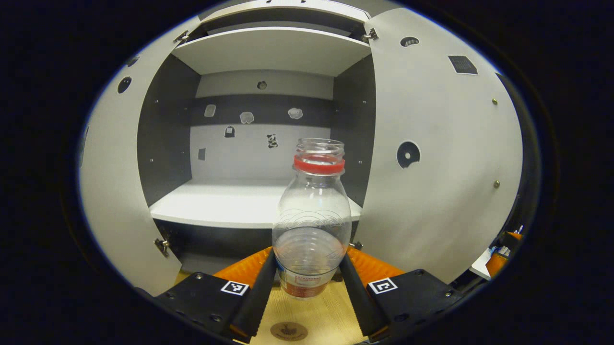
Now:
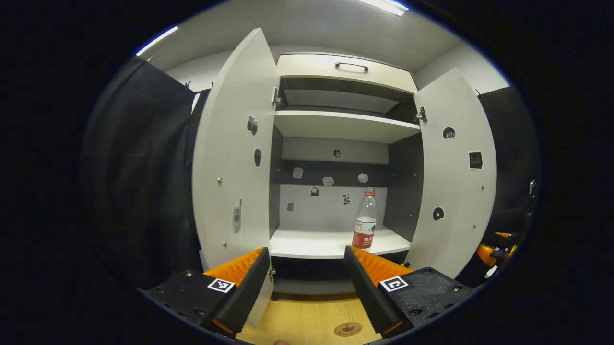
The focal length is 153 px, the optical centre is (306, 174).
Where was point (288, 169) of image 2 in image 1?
[199, 108]
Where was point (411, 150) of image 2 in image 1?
[360, 75]
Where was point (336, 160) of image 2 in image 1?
[259, 93]
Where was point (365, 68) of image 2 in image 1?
out of view
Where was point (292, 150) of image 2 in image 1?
[208, 88]
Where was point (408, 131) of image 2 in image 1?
[355, 52]
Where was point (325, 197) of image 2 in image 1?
[244, 138]
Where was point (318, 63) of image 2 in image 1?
out of view
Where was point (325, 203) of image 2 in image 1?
[244, 147]
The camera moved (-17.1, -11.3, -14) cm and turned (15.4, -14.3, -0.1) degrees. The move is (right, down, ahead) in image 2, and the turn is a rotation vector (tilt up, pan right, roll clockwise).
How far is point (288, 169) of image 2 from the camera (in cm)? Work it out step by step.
In image 1: (199, 108)
Lens distortion: too large to triangulate
Estimated depth: about 67.1 cm
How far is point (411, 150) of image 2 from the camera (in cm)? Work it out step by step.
In image 1: (360, 75)
Lens distortion: too large to triangulate
Estimated depth: about 47.1 cm
